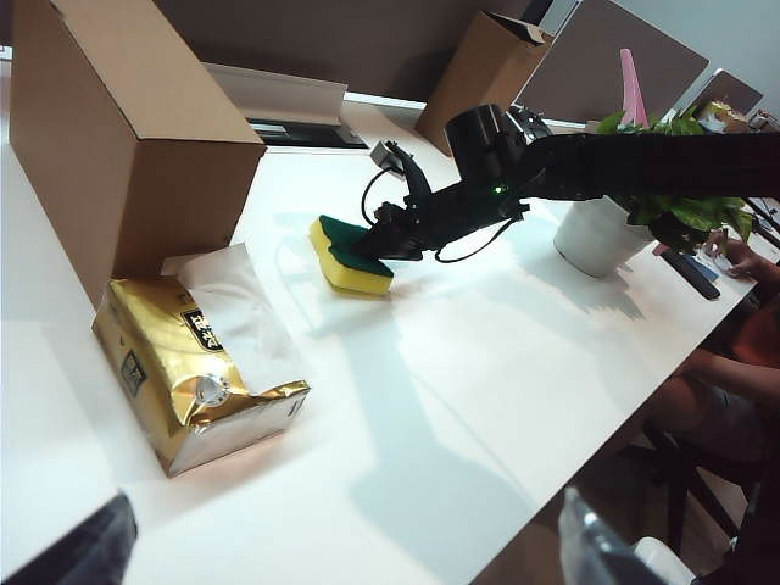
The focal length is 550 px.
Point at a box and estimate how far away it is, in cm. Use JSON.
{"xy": [139, 157], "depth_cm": 34.6}
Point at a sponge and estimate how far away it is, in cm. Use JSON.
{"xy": [350, 271], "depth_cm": 59.5}
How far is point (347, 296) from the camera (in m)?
0.611
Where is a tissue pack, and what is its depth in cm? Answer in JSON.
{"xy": [199, 414], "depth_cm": 35.7}
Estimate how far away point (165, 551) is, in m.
0.343
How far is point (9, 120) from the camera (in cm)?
51.4
